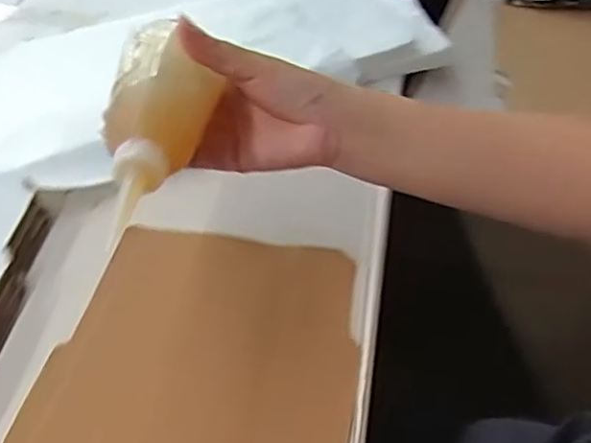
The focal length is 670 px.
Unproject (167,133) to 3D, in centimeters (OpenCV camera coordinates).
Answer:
(-7.8, -5.3, 39.9)

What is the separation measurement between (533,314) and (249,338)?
0.351 m

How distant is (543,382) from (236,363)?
0.392 metres

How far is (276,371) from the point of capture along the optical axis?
2.034ft

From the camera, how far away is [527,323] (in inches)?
31.22

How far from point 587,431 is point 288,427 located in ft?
0.793

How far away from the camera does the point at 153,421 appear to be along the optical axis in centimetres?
60.6

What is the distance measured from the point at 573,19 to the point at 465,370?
17.26 inches

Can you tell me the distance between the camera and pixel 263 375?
0.620 meters

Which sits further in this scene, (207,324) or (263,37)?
(263,37)

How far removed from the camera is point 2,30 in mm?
718

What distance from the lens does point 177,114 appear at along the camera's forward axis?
0.399m

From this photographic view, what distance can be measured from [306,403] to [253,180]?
260 mm

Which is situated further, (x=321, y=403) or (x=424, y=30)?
(x=424, y=30)

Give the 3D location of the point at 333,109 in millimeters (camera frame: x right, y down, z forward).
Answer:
(23, -71, 425)

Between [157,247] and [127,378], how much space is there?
12.5 centimetres

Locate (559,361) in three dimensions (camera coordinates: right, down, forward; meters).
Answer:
(0.292, 0.156, 0.796)

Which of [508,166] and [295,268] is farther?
[295,268]

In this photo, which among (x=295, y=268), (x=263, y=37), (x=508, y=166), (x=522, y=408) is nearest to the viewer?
(x=508, y=166)

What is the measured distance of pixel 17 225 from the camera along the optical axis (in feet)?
1.551

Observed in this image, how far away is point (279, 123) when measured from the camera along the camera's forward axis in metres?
0.429

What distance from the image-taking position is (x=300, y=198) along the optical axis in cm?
46.3

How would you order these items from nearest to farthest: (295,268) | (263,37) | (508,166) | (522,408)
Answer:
1. (508,166)
2. (295,268)
3. (263,37)
4. (522,408)
